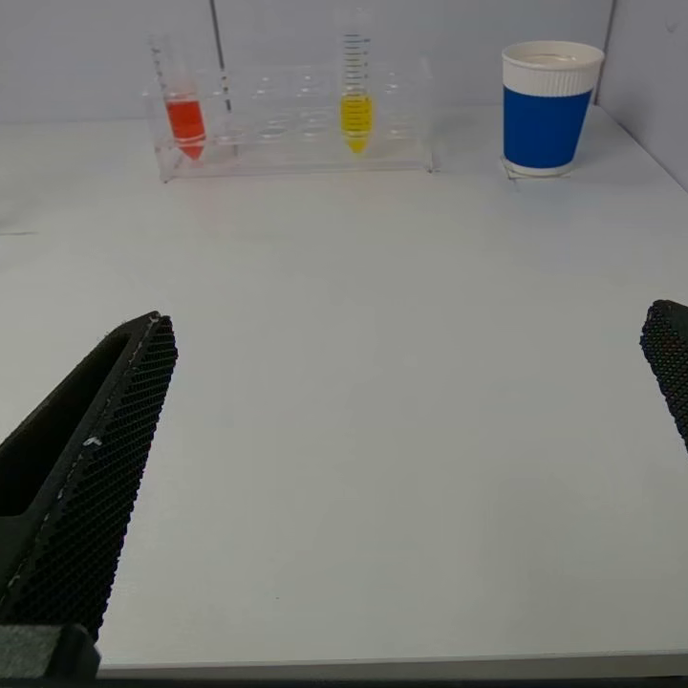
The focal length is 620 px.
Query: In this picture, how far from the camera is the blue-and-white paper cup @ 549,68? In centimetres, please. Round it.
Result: About 45 centimetres from the camera.
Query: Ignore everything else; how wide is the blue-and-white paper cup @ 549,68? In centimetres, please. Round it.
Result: It's about 6 centimetres across.
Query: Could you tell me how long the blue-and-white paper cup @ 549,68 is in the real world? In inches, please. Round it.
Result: About 4 inches.
